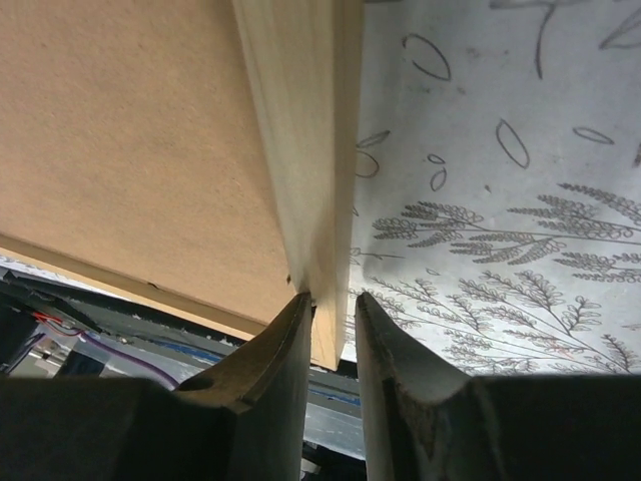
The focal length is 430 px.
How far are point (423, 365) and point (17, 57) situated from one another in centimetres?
12.0

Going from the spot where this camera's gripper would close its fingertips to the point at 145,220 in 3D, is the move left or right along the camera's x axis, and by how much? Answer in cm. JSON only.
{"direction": "left", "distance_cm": 7.0}

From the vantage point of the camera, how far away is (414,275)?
0.141 m

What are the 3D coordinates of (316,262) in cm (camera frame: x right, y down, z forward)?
(-0.1, 0.7, 13.3)

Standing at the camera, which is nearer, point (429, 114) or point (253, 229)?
point (429, 114)

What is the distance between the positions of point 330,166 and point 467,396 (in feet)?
0.231

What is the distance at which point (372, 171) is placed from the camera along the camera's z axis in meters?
0.106

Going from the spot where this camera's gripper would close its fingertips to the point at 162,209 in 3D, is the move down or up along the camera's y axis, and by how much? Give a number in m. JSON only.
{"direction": "up", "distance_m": 0.031}

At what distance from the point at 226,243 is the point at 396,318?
74 mm

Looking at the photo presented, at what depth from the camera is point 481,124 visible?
8.2 centimetres

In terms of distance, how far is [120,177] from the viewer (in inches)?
5.63

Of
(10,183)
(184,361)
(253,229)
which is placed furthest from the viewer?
(184,361)

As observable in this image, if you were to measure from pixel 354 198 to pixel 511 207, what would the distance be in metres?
0.039

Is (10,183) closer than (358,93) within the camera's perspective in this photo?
No

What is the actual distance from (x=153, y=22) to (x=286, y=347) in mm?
71

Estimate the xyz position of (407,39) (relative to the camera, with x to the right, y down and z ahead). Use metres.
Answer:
(0.015, -0.034, 0.074)

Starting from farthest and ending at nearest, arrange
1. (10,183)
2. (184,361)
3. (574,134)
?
(184,361) → (10,183) → (574,134)

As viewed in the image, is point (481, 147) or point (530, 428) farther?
point (481, 147)

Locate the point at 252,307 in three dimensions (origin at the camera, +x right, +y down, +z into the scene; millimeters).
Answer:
(-32, 31, 205)

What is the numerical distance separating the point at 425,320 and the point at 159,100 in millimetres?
121

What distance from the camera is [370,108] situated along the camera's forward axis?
89 millimetres

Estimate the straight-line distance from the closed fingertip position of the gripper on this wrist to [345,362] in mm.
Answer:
131

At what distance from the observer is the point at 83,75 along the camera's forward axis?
0.107 meters

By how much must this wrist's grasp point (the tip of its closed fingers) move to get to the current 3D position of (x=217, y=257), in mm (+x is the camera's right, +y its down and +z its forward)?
(-44, -14, 21)

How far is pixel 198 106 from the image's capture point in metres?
0.103

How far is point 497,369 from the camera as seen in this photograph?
0.186 metres

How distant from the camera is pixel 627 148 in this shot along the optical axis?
0.075 meters
